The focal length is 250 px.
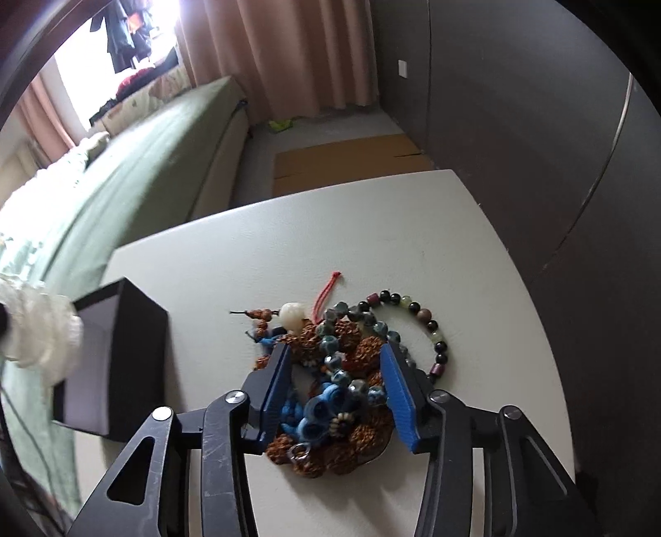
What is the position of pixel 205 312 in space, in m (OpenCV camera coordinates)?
(-0.101, 0.022, 0.182)

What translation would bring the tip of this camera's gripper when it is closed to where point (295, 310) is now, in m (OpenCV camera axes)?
(-0.026, -0.020, 0.031)

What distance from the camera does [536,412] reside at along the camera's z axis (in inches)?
4.16

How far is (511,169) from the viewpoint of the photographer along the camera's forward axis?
0.470 metres

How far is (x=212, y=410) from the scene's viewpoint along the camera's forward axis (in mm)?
67

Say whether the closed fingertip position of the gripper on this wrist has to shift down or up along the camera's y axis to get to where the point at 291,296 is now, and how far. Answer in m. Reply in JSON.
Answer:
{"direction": "up", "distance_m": 0.028}

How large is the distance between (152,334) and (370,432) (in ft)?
0.545

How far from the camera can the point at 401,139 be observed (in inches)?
41.71

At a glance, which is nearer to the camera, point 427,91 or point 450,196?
point 450,196

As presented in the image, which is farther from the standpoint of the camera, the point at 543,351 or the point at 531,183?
the point at 531,183

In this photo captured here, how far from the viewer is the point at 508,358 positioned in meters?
0.129

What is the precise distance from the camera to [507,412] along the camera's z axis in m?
0.061

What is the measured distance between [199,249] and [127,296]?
0.095 meters

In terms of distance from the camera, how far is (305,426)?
0.110 meters

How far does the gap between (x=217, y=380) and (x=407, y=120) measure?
4.187 ft

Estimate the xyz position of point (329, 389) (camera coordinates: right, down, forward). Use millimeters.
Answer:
(-2, 51, 117)

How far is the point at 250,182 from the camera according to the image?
1.023 m

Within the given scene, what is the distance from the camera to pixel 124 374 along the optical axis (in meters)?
0.113

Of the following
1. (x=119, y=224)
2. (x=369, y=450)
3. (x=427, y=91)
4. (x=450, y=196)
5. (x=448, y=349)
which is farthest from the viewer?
(x=427, y=91)

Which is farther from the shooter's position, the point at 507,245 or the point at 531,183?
the point at 507,245

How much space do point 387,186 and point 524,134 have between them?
18.55 inches

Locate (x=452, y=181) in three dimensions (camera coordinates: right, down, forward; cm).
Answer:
(11.6, -10.0, 21.5)

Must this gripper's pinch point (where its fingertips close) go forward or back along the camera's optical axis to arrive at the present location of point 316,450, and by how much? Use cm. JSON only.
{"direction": "back", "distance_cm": 2.0}

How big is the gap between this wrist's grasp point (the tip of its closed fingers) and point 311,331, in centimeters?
1.9

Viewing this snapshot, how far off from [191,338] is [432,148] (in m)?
1.041

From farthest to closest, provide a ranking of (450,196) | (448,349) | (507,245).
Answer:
(507,245) > (450,196) > (448,349)

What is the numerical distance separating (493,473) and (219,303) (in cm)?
19.7
